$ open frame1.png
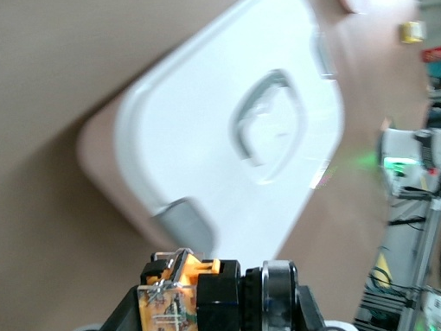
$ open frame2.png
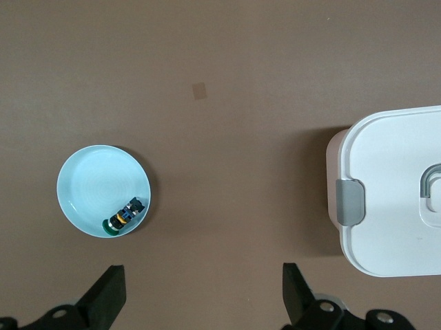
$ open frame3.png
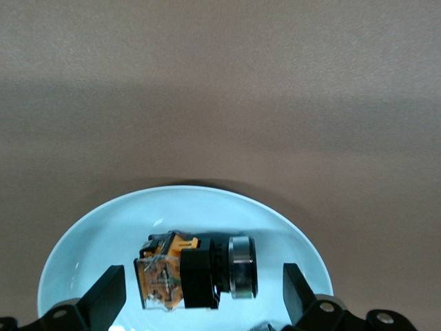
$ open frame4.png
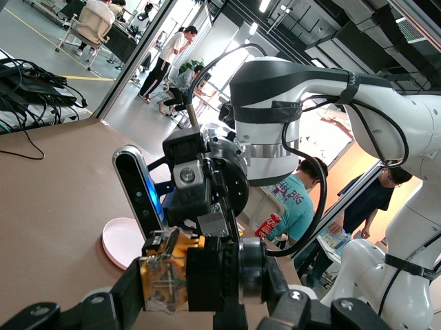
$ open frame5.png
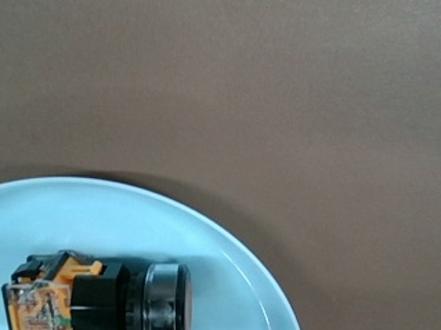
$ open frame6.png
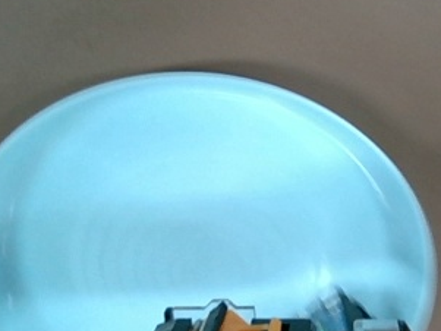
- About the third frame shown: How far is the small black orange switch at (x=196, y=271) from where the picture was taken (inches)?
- ~5.7 inches
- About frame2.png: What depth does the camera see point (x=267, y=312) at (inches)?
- ~21.9 inches
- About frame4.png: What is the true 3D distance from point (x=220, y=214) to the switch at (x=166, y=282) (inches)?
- ~5.9 inches
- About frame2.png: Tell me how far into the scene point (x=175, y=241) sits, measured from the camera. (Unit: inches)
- ~21.4 inches
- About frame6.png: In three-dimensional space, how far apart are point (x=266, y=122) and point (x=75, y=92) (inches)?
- ~2.8 inches
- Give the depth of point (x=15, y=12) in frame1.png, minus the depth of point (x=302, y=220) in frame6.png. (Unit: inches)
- 4.3 inches
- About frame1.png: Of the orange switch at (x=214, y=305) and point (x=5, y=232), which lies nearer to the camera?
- The orange switch at (x=214, y=305)
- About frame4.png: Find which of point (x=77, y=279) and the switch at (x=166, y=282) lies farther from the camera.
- Point (x=77, y=279)
